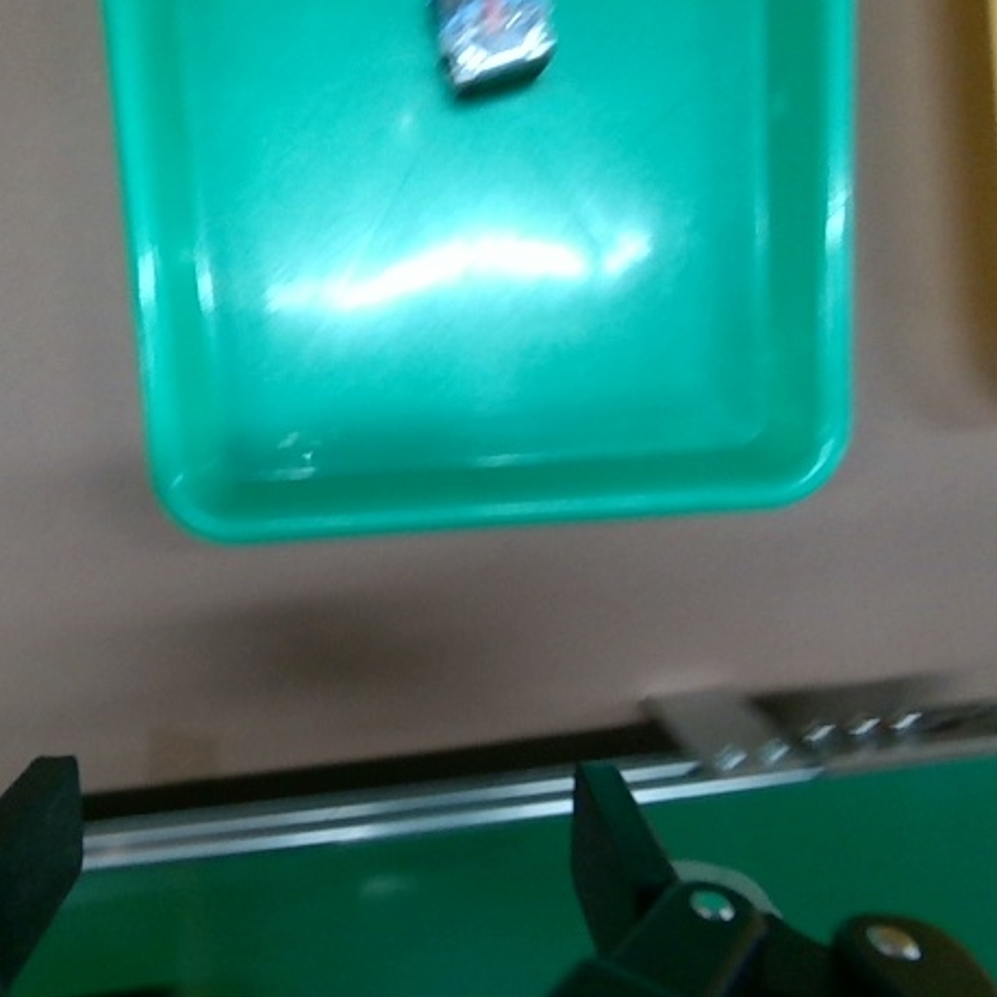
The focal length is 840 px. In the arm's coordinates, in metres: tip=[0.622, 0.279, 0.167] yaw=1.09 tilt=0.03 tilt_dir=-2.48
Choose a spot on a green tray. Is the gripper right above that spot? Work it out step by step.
Green tray: at (233, 389)
Spot straight below the gripper: (369, 584)
Offset right in the picture ≈ -0.051 m
Offset up in the picture ≈ 0.077 m
Picture right, in the arm's axes = (cos(yaw), sin(yaw)) = (cos(1.09), sin(1.09)) = (0.462, 0.887)
Picture up, in the arm's axes = (-sin(yaw), cos(yaw)) = (-0.887, 0.462)
Move = offset right * picture right + offset up * picture up = -0.051 * (0.462, 0.887) + 0.077 * (-0.887, 0.462) = (-0.092, -0.010) m
Goal = tip + move = (0.622, 0.279) + (-0.092, -0.010) = (0.530, 0.269) m
Distance to move = sqrt((-0.092)^2 + (-0.010)^2) = 0.093 m
Lined up (within 0.02 m)? 0.093 >= 0.02, so no
